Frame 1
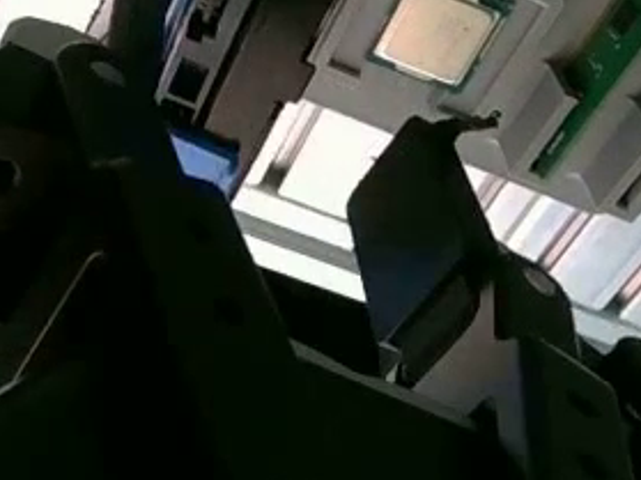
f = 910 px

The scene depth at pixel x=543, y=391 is 97 millimetres.
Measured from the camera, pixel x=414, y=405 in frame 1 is 94 millimetres away.
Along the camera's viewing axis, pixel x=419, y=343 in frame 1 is 131 millimetres out.
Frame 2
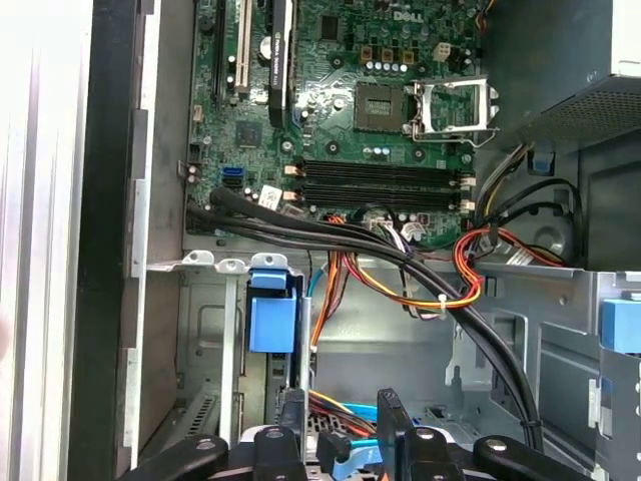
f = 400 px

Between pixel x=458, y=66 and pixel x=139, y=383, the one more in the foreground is pixel x=139, y=383.
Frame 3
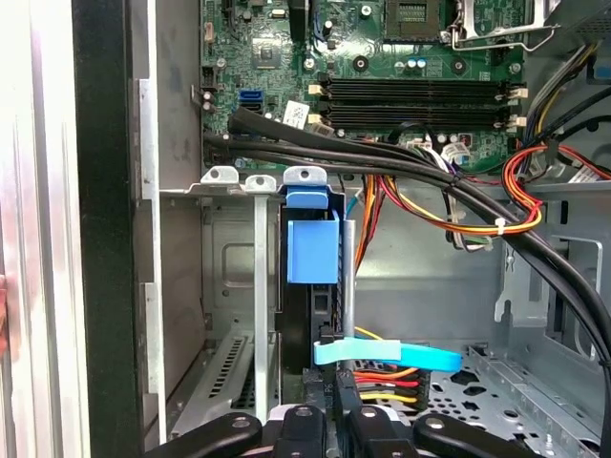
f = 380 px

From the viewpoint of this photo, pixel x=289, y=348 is 162 millimetres away.
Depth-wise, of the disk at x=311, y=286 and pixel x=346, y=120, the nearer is the disk at x=311, y=286.
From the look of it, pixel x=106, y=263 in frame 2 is 171 millimetres from the camera.
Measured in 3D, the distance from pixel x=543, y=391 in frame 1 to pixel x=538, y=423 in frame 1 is 5 millimetres.
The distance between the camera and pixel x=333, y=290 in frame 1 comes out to 393 millimetres.
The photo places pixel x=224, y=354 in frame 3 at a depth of 266 millimetres.
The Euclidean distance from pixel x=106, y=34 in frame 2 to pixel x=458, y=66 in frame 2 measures 284 millimetres.
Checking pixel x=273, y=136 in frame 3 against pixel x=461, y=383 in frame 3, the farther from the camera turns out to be pixel x=461, y=383 in frame 3.
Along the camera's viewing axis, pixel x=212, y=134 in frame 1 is 166 millimetres out.
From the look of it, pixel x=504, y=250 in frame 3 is 254 millimetres from the camera.
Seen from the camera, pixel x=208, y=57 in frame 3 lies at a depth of 282 millimetres.
